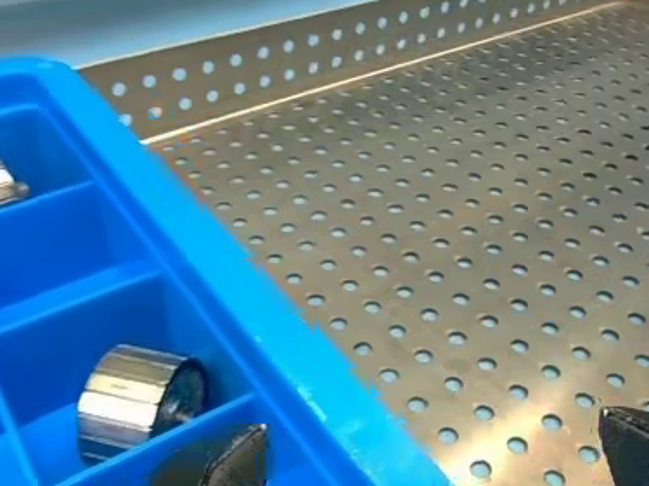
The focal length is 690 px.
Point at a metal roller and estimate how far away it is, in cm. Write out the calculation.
Pixel: (141, 391)
Opposite edges: (78, 420), (195, 361)
Size in the image = √((195 − 78)² + (420 − 361)²) = 131 px
Physical size ≈ 3.2 cm
Distance = focal length × physical size / size in the image = 690 × 3.2 / 131 = 16.9 cm
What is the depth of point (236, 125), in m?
0.363
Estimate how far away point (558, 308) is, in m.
0.273
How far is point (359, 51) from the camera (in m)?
0.396
